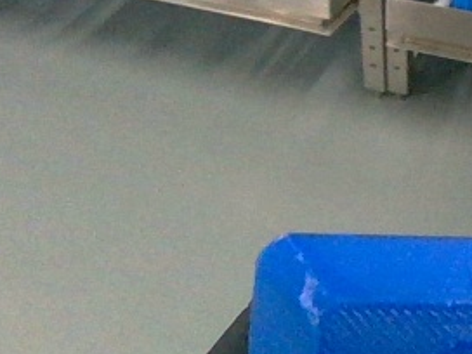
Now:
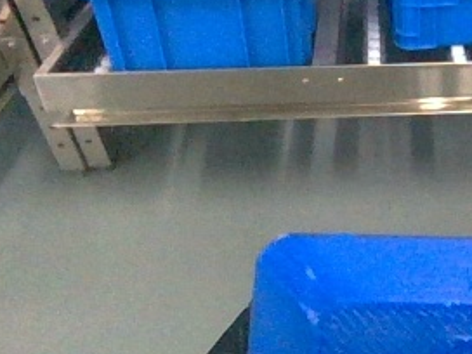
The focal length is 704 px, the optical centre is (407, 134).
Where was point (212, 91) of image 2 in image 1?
out of view
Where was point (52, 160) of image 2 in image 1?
[359, 77]
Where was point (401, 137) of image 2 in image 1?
out of view
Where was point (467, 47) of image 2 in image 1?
out of view
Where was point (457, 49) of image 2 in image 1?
out of view
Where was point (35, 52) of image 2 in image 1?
out of view
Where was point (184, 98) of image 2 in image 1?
out of view
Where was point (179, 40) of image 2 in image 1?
out of view
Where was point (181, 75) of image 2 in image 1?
out of view
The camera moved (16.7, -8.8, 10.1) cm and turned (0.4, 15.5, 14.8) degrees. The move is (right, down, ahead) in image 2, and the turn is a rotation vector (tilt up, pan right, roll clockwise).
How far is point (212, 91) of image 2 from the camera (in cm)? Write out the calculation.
Match in image 1: out of view, so can't triangulate
Estimated depth: about 115.0 cm
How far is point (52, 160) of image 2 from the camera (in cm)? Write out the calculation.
Match in image 1: (359, 77)
Lens distortion: small
Corrected for the turn = (359, 77) rotated by (-0.4, -15.5, -14.8) degrees = (148, 119)
Disparity in x = 148 - 52 = 96 px
Pixels from centre = 148 - 407 = -259 px
Depth = (focal length * move right - pixels from centre * move ahead) / disparity = (704 * 16.7 - (-259) * 10.1) / 96 = (11756.8 - (-2615.9)) / 96 = 14372.7 / 96 = 149.7 cm
